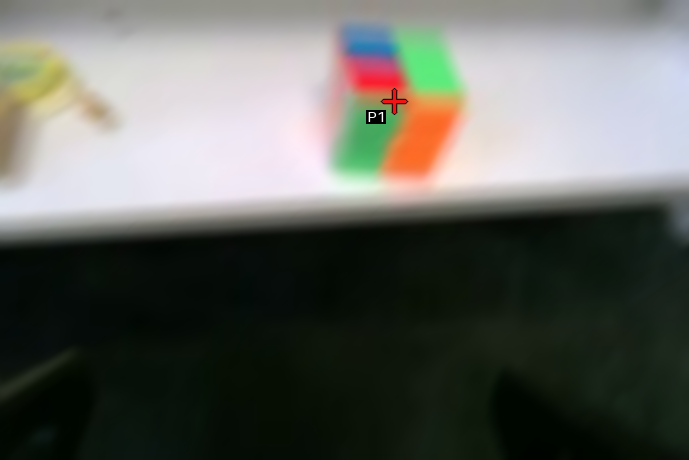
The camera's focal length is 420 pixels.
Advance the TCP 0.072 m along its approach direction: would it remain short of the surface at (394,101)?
yep
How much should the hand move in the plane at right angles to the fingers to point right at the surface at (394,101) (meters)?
right by 0.042 m / up by 0.037 m
